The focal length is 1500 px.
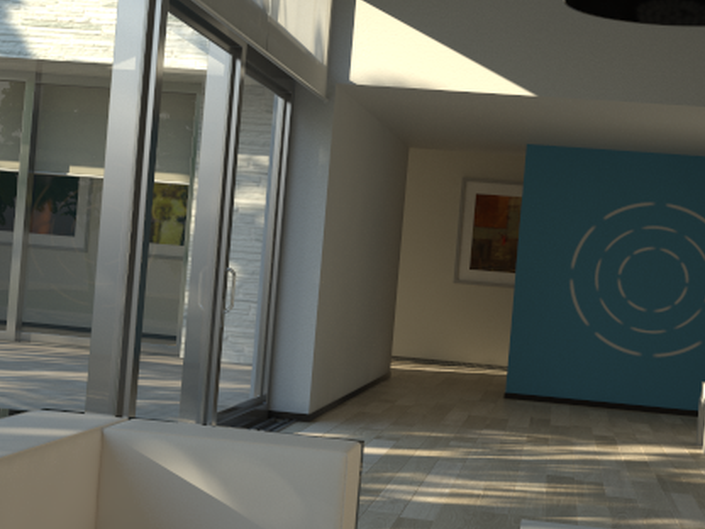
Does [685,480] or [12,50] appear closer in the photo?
[12,50]

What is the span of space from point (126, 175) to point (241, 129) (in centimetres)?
279

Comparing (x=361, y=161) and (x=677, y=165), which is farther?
(x=677, y=165)

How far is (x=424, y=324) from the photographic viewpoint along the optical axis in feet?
55.5

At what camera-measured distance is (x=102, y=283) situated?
5.52m

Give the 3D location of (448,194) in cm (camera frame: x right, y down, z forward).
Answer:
(107, -79, 1689)

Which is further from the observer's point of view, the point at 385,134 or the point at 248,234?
the point at 385,134

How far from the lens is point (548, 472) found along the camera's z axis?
8.22 metres

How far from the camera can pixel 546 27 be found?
9.53 meters

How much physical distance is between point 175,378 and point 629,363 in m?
6.59

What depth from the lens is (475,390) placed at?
44.5 ft

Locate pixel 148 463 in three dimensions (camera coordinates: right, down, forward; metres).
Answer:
(-0.43, 0.42, 3.18)

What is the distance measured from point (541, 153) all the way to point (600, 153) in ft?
1.64

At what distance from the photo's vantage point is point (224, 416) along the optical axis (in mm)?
8597

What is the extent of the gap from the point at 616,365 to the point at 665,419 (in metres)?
0.79

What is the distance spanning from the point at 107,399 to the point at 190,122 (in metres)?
1.73

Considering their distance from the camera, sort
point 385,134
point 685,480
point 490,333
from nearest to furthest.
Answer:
point 685,480
point 385,134
point 490,333

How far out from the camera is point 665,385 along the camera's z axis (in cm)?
1277

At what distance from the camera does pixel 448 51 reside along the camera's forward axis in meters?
9.61

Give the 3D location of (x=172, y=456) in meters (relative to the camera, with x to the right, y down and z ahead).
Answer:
(-0.38, 0.41, 3.17)

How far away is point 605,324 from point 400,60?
4.12 m

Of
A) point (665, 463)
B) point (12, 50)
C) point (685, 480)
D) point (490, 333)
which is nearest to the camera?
point (12, 50)

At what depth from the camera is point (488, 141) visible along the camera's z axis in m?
13.0
